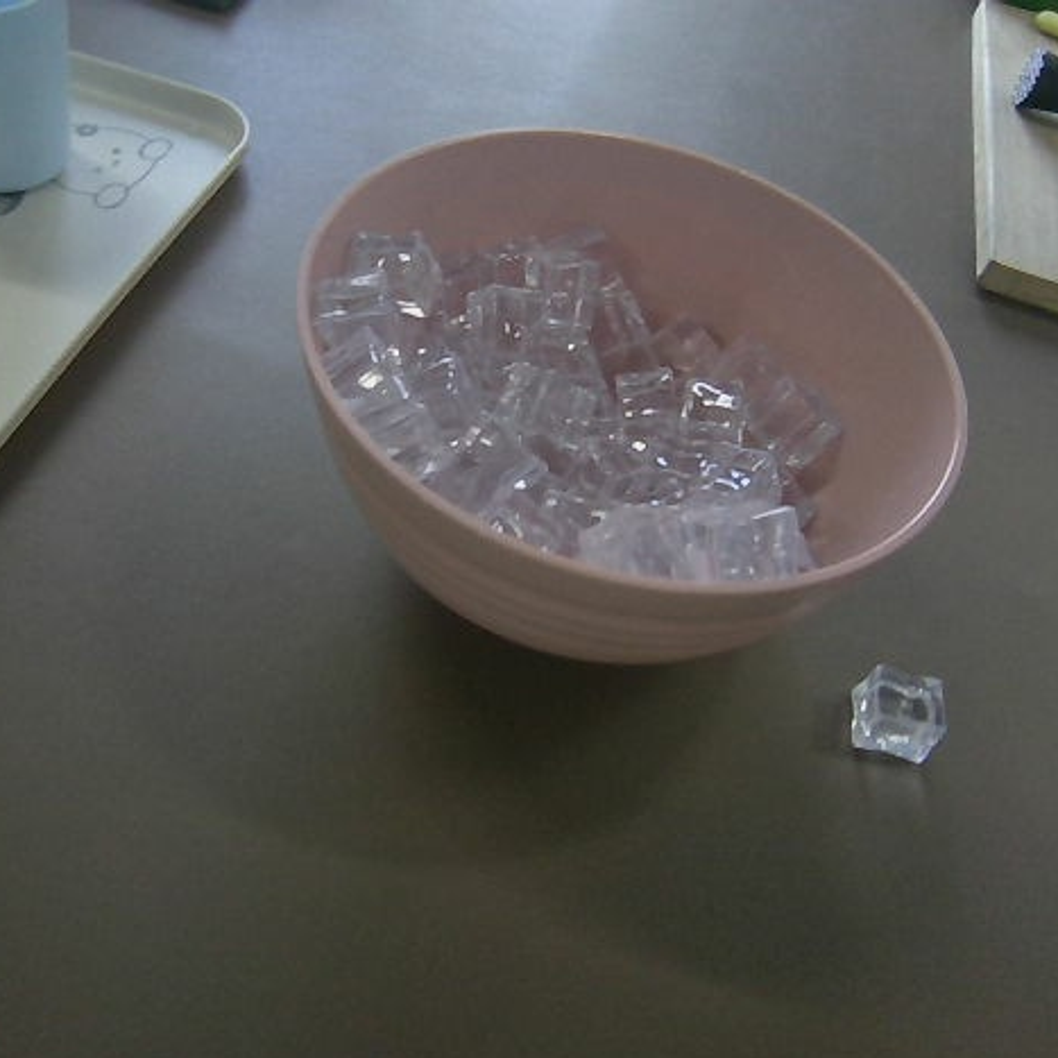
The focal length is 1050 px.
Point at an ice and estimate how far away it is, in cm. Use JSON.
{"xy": [898, 719], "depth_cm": 35.0}
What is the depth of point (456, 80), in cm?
56.7
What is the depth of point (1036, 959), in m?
0.312
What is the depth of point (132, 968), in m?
0.273
